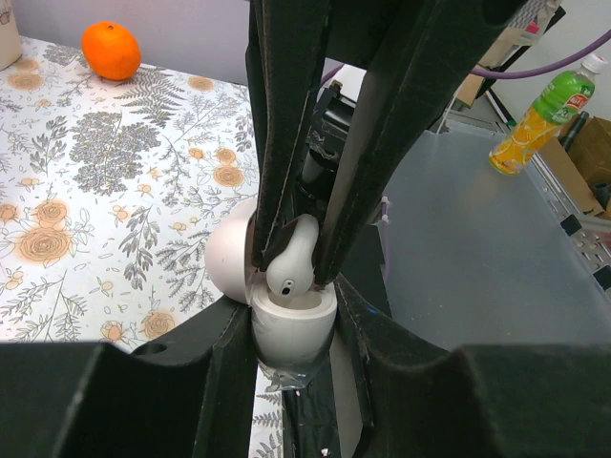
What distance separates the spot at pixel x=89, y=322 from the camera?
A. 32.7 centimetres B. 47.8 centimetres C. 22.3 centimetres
A

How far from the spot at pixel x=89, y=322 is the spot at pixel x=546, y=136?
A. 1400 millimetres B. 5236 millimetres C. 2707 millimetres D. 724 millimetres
D

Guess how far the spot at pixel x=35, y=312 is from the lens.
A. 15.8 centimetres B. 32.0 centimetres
B

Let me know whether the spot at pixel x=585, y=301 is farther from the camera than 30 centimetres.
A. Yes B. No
A

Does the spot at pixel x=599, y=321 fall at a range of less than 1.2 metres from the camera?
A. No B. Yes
B

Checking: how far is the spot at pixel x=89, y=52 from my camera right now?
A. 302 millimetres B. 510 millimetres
B

